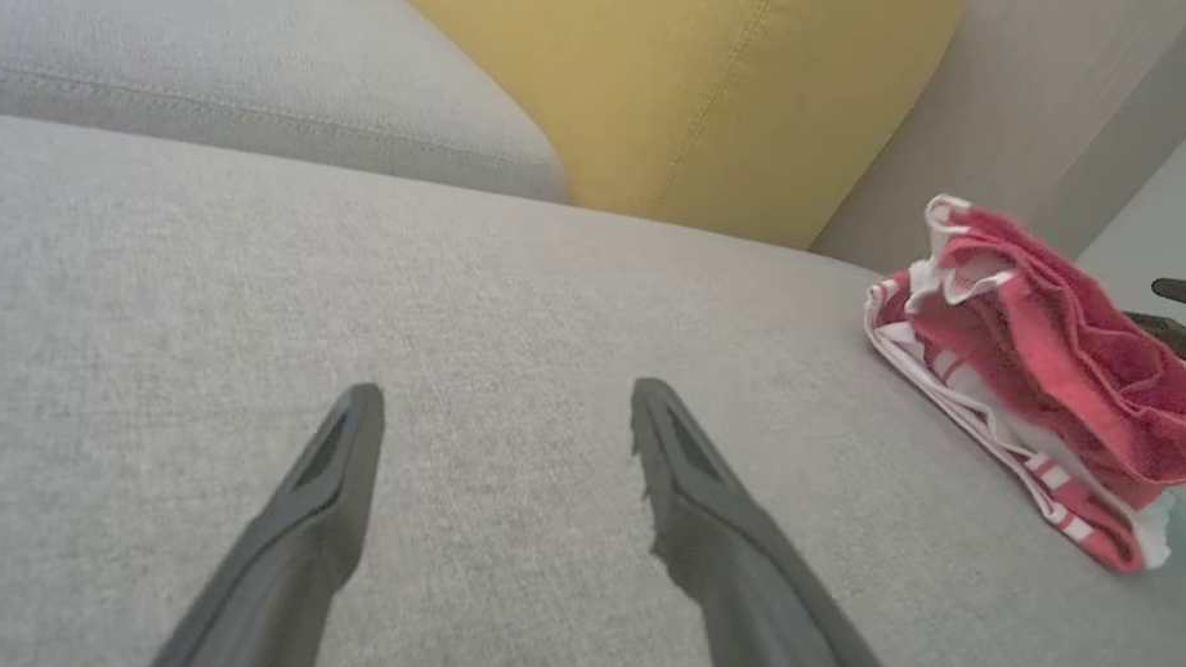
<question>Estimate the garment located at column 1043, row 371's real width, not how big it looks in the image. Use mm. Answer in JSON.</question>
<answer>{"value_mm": 83}</answer>
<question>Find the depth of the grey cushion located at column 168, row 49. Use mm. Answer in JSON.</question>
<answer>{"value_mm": 412}</answer>
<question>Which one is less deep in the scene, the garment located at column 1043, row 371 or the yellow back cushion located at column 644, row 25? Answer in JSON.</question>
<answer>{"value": "garment"}</answer>
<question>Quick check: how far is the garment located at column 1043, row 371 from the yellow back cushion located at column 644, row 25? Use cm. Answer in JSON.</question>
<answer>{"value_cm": 46.7}</answer>
